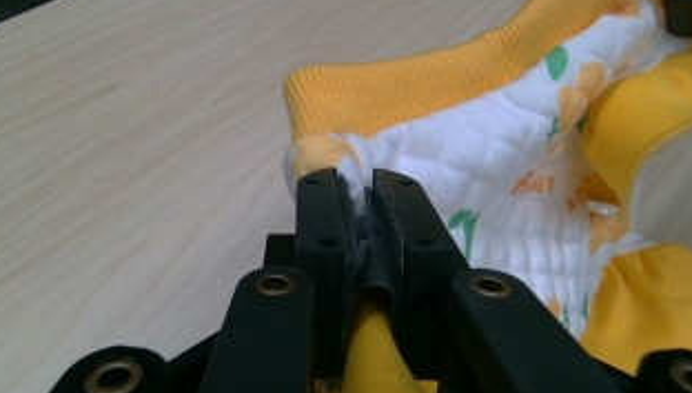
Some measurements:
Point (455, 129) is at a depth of 4.5 inches.
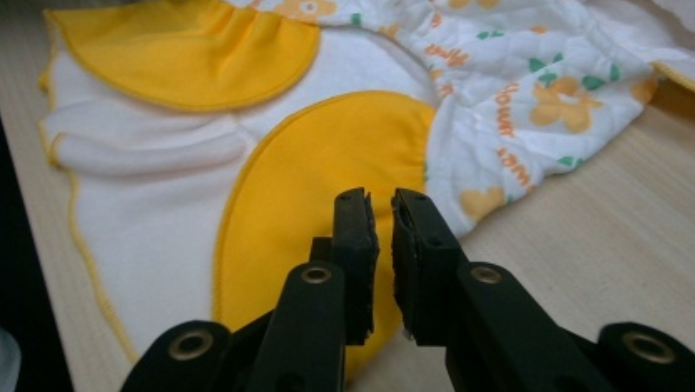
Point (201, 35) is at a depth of 7.4 inches.
